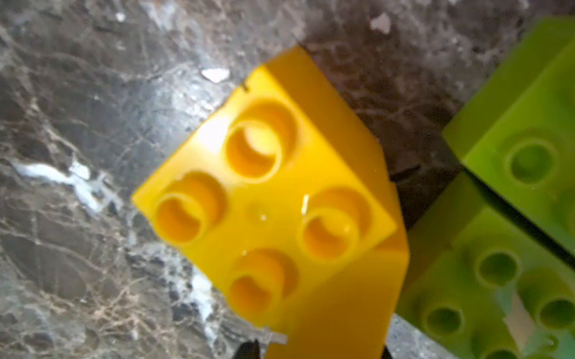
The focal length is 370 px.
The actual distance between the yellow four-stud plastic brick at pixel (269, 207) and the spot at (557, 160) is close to 5.1cm.
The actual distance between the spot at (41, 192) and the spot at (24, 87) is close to 2.9cm.
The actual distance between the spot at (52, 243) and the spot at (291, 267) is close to 9.4cm.
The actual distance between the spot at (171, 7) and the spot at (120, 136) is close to 3.6cm.
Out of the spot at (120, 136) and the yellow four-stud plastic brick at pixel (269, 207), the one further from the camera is the spot at (120, 136).
